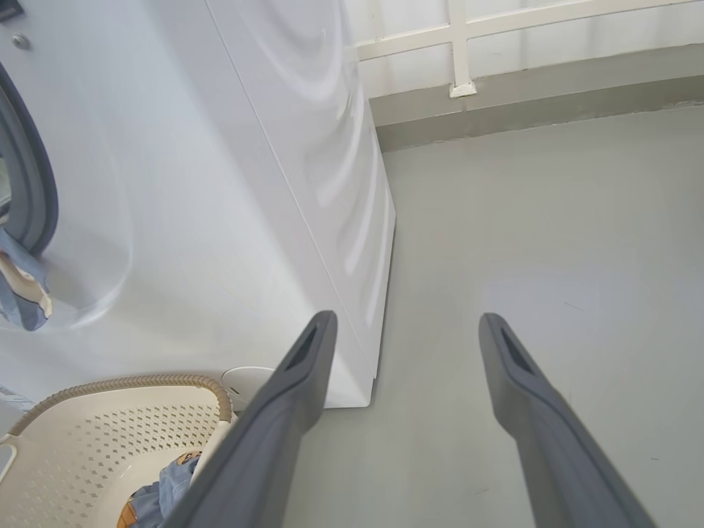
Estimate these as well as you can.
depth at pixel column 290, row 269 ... 0.265 meters.
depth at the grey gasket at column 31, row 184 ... 0.269 meters.
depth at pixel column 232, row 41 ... 0.213 meters.
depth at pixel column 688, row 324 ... 0.351 meters.
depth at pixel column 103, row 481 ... 0.475 meters.
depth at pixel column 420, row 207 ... 0.658 meters.
